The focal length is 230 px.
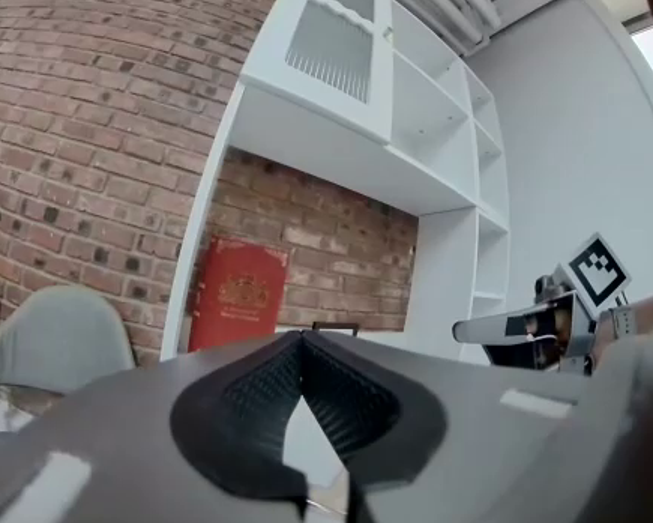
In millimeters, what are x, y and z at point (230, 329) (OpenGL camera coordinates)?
(-200, -150, -457)

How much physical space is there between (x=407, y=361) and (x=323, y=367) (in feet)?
0.115

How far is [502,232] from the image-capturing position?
774mm

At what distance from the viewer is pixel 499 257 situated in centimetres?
78.3

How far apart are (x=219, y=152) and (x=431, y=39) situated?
3.118 feet

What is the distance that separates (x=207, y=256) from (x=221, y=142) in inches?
9.71

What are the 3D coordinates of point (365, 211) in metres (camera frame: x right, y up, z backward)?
(0.143, 0.179, -0.799)

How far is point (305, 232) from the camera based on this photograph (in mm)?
685

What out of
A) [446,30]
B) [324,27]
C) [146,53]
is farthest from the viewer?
[446,30]

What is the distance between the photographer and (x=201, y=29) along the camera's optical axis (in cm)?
44.6

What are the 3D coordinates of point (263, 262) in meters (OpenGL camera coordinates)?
(-0.137, -0.004, -0.485)

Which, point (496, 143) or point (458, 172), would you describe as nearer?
point (458, 172)

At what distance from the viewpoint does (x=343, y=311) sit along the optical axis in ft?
2.530

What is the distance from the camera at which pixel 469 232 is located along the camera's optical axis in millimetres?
640

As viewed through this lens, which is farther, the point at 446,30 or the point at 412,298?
the point at 446,30

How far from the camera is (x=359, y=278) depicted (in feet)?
2.622

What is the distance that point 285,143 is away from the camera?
0.456 meters

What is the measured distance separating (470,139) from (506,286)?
1.783 feet

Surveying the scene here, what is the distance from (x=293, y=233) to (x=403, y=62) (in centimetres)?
59.4

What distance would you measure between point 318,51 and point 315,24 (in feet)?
0.281

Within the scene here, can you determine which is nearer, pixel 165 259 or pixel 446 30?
pixel 165 259

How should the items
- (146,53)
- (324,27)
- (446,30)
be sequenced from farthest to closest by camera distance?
(446,30) > (146,53) > (324,27)

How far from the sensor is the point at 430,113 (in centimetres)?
66.3
